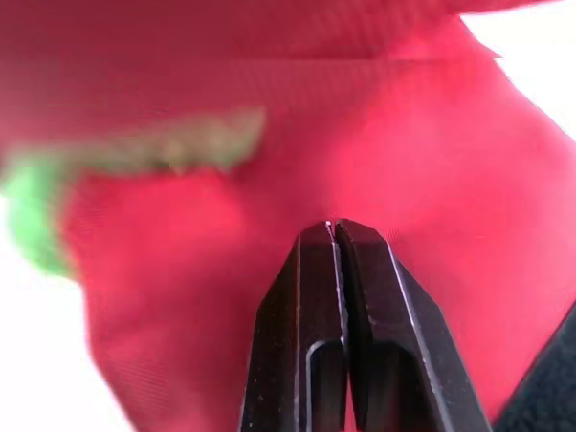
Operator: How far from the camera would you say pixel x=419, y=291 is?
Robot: Depth: 6.6 cm.
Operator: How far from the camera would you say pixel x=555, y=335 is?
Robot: Depth: 10.3 cm.
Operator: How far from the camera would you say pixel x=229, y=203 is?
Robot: Depth: 10.6 cm.
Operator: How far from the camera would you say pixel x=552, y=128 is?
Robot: Depth: 13.1 cm.
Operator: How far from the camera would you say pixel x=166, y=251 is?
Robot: Depth: 9.8 cm.
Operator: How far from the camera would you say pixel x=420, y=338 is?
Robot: Depth: 5.8 cm.
